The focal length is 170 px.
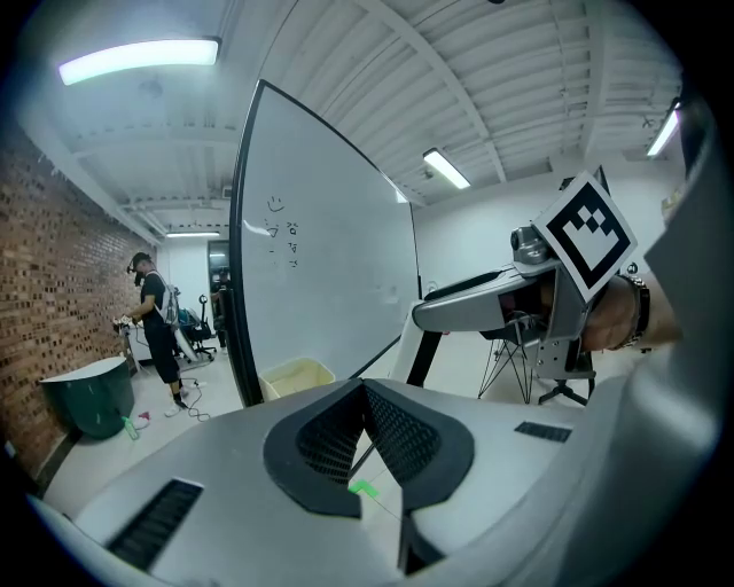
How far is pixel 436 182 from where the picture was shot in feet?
9.768

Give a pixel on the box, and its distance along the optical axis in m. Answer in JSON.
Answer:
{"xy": [296, 377], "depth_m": 0.311}

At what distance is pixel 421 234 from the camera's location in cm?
377.9

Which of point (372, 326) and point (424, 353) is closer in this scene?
point (424, 353)

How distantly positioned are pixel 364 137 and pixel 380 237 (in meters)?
2.074

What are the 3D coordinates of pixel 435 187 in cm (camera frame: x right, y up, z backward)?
(147.6, 216.5, -314.9)

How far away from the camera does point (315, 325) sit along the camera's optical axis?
16.64 inches

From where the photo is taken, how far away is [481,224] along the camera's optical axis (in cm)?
293.2

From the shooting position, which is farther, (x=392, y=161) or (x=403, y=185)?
(x=403, y=185)

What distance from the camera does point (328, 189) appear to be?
47.9 cm

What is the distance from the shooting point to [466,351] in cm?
225.7

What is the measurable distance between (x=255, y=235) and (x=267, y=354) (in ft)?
0.778

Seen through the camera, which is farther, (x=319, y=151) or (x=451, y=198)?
(x=451, y=198)

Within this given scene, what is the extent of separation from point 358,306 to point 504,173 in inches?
145.17

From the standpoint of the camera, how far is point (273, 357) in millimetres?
317

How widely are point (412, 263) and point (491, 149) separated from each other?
2.400 metres

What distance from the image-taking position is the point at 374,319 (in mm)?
676

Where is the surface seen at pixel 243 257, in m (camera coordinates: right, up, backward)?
(-0.222, 0.062, -0.278)
